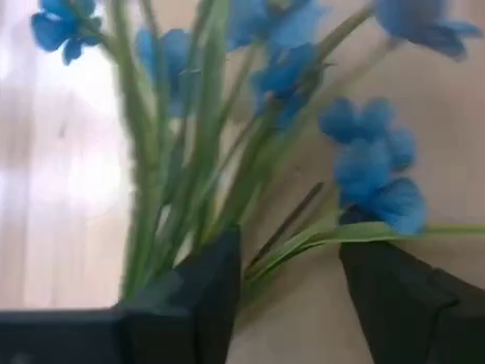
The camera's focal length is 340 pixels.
Suppose the blue bloom at pixel x=410, y=19 and a cup placed at the exact middle of the image trade positions. Which way does the blue bloom at pixel x=410, y=19 travel, left or right? Left
Would sliding the blue bloom at pixel x=410, y=19 rightward in the image start closing the horizontal gap to the bouquet at pixel x=178, y=104? No
Which sideways error, left or right from the camera's view, does the gripper have when the bouquet at pixel x=178, y=104 is the reference? Right
